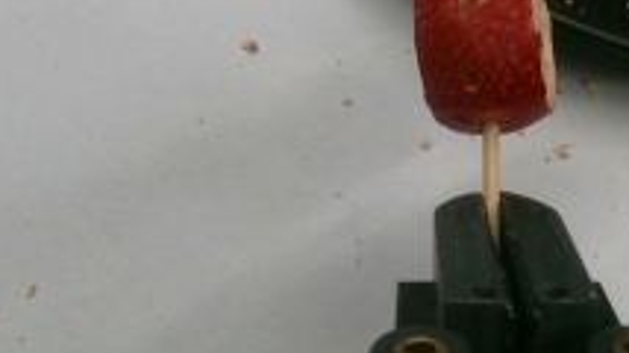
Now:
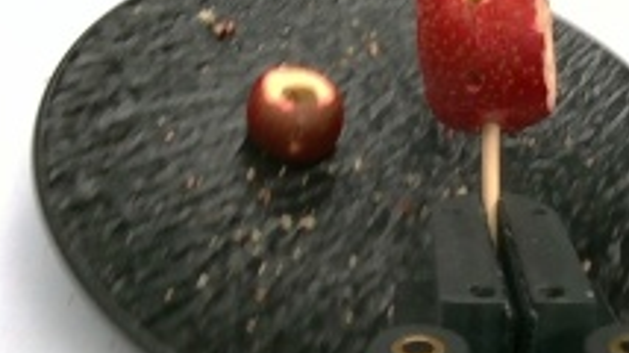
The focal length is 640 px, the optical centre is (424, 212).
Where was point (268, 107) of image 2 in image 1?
out of view
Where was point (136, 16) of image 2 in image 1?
out of view
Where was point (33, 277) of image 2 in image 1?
out of view
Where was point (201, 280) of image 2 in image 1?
out of view
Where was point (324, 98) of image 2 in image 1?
out of view
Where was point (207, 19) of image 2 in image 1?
out of view
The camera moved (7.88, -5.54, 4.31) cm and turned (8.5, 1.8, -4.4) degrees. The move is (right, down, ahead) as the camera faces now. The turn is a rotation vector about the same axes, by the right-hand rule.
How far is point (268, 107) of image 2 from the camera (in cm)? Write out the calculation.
Match in image 1: out of view, so can't triangulate
Depth ≈ 18.5 cm
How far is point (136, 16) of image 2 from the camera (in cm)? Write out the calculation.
Match in image 1: out of view, so can't triangulate
Depth ≈ 20.6 cm
